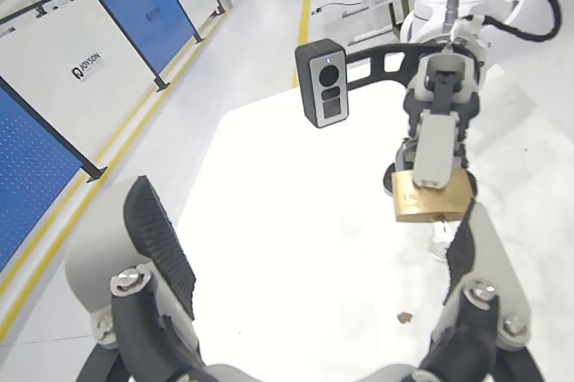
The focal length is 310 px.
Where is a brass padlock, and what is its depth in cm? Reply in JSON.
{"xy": [417, 204], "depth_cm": 17.7}
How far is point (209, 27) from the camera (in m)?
4.443
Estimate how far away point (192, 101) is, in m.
2.785
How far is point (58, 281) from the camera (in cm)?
163.2
